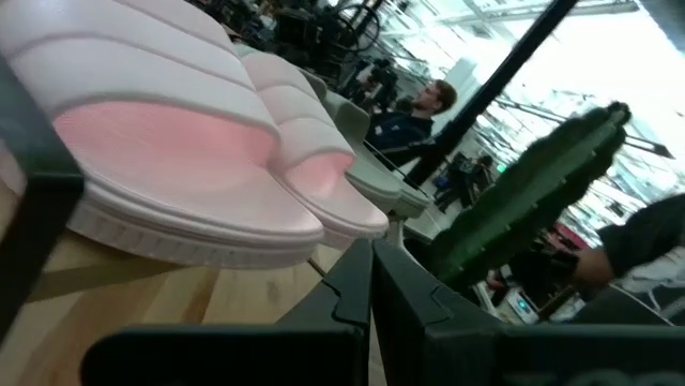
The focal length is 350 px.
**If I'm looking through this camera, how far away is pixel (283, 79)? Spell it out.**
Eight inches

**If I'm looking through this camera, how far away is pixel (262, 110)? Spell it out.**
Six inches

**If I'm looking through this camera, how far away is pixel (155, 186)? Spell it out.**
Four inches

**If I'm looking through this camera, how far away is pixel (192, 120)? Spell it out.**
Five inches

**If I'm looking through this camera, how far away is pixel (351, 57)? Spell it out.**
Twenty-three inches

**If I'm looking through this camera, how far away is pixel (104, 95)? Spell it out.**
Four inches

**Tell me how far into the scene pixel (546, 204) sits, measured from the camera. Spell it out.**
Thirteen inches

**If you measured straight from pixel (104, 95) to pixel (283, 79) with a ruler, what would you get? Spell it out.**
Five inches

